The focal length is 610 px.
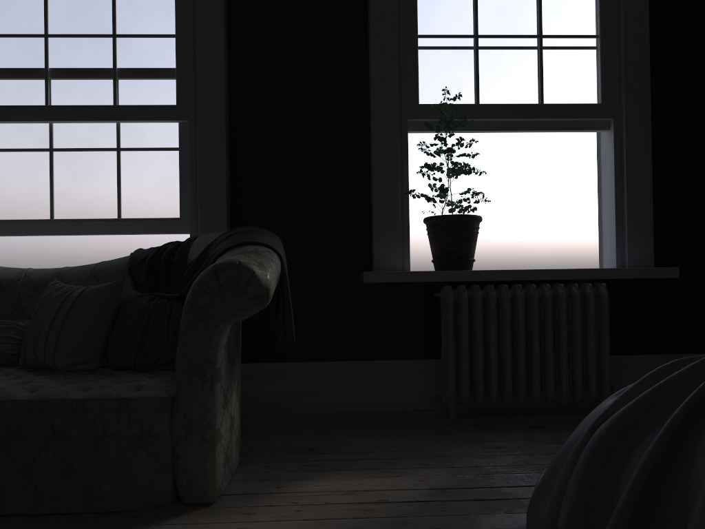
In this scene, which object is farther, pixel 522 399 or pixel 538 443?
pixel 522 399

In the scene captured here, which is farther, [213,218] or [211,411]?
[213,218]

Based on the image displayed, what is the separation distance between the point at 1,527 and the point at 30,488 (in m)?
0.16

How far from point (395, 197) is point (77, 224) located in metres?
2.05

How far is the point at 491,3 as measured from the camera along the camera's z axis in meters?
4.03

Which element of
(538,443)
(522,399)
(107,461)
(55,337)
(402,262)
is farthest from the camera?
(402,262)

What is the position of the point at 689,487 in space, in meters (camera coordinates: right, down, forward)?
(0.69, 0.43, 1.25)

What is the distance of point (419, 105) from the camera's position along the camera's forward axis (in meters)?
3.97

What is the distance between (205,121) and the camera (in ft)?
12.7

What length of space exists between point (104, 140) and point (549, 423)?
3.28m

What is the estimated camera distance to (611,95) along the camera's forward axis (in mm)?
4025

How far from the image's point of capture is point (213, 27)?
153 inches

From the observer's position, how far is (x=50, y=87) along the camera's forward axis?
3.90m

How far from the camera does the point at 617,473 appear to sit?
143 centimetres

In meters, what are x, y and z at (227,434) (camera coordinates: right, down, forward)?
(-0.52, 0.65, 2.53)

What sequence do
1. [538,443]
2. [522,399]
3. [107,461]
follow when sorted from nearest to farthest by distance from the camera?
[107,461] → [538,443] → [522,399]

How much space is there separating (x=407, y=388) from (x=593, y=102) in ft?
7.39

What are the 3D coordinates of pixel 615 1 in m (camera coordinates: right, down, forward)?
(1.74, -1.82, 4.03)

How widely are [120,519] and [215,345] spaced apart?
0.71 metres

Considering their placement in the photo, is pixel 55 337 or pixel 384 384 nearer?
pixel 55 337

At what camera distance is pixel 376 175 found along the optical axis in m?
3.92

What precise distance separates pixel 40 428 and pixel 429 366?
242 cm

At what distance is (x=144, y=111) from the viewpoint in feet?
12.8
